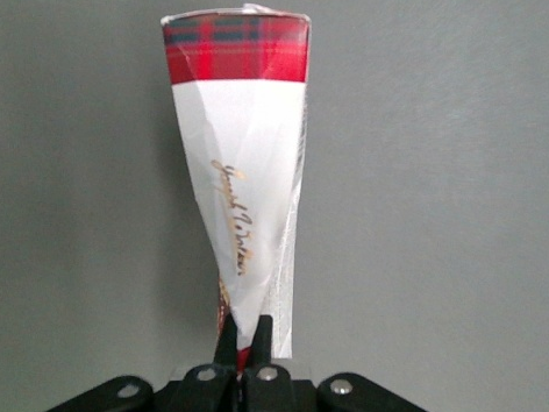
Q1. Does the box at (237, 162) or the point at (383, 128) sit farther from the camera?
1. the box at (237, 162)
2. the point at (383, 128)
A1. 2

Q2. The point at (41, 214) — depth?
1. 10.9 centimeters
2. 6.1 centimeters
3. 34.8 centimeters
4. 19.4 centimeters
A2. 3

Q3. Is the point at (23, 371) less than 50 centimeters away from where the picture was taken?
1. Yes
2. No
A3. 1

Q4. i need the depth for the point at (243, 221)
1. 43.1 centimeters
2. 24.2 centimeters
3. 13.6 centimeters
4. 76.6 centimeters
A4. 3

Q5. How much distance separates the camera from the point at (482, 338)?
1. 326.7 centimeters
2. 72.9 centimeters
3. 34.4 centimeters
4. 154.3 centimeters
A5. 3

